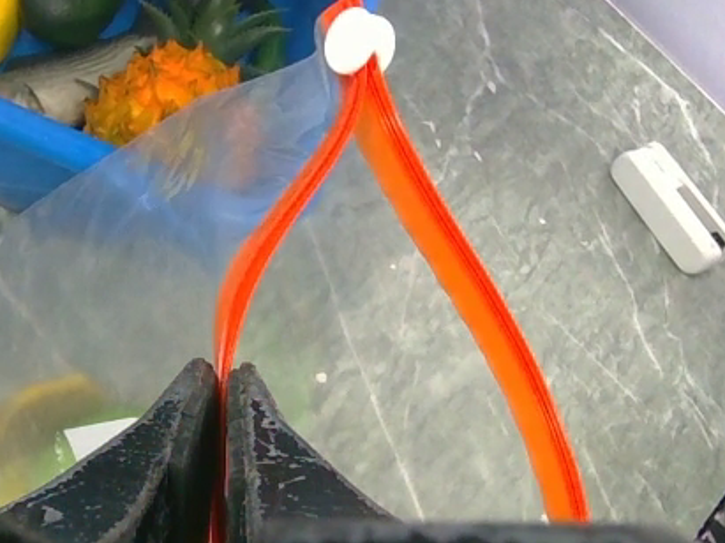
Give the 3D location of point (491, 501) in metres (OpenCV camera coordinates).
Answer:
(0.074, 0.136, 0.461)

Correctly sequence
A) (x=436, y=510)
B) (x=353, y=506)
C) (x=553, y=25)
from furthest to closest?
1. (x=553, y=25)
2. (x=436, y=510)
3. (x=353, y=506)

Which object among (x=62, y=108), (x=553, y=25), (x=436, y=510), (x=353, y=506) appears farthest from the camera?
(x=553, y=25)

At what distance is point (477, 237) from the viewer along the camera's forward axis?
55.1 cm

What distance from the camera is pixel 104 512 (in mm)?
74

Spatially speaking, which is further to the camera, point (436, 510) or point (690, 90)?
point (690, 90)

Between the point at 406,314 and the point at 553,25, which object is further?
the point at 553,25

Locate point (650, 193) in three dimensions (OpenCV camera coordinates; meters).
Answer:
(0.212, -0.059, 0.608)

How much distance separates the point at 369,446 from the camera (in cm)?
44.5

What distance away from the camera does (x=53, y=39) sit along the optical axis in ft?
1.485

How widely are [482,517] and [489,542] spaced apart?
0.445 metres

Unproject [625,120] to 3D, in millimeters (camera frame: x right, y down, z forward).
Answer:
(214, -125, 670)

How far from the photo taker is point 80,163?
315 mm

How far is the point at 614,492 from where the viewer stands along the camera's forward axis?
49.7 cm

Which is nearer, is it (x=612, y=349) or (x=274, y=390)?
(x=274, y=390)

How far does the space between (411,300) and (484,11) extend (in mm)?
300

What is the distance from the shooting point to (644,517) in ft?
1.634

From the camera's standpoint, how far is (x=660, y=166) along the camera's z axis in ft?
2.018

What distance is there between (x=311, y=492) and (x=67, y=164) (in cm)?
27.3

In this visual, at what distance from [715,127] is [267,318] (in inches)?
18.42

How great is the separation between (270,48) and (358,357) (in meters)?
0.208

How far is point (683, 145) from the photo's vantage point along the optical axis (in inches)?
26.92

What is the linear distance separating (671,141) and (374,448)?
40.2 cm
